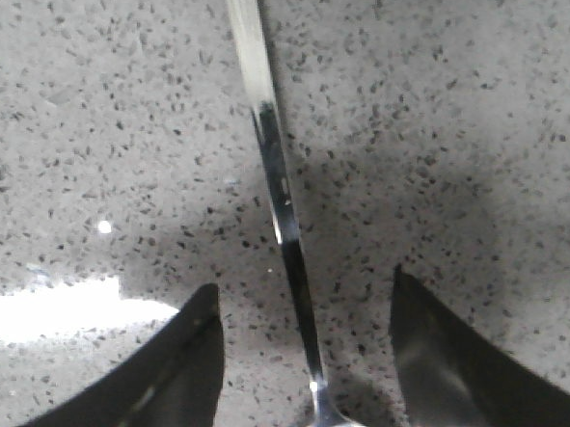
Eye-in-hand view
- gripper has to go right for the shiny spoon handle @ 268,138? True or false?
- False.
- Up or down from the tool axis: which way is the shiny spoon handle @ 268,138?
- Up.
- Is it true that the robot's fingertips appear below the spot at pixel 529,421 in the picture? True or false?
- False.
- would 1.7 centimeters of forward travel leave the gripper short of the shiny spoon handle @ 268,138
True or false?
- True.
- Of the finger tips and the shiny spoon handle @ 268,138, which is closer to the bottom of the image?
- The finger tips.
